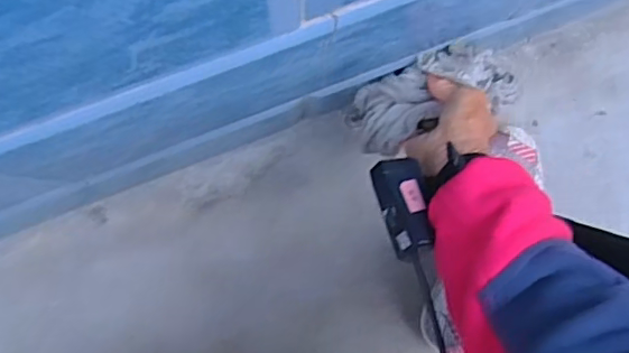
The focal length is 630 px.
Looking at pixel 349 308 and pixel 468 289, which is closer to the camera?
pixel 468 289

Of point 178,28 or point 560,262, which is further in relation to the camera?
point 560,262

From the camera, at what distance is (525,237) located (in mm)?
368

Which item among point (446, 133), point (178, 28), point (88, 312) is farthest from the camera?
point (88, 312)

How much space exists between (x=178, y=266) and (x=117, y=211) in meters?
0.08

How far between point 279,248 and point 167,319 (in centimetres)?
13.4

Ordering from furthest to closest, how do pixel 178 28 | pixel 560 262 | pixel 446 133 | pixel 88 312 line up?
pixel 88 312, pixel 446 133, pixel 560 262, pixel 178 28

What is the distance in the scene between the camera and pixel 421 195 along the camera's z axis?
42.7 cm

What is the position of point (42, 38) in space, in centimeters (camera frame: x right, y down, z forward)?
(-8.8, -4.5, 20.9)

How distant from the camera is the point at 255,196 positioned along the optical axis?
0.66 metres

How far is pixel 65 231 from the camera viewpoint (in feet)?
2.14

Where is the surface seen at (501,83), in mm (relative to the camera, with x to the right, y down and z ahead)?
(155, -77, 514)

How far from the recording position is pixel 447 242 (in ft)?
1.29

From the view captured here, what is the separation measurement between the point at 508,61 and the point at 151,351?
480 millimetres

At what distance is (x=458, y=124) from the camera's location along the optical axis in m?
0.46

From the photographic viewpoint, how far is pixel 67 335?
2.130ft

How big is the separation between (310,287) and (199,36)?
1.433ft

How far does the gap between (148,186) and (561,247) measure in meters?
0.43

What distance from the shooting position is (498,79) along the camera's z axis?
52.3cm

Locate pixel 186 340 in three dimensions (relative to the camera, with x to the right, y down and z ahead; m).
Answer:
(-0.130, 0.167, 0.654)

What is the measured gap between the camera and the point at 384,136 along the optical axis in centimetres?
55.7

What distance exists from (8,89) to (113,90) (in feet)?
0.18
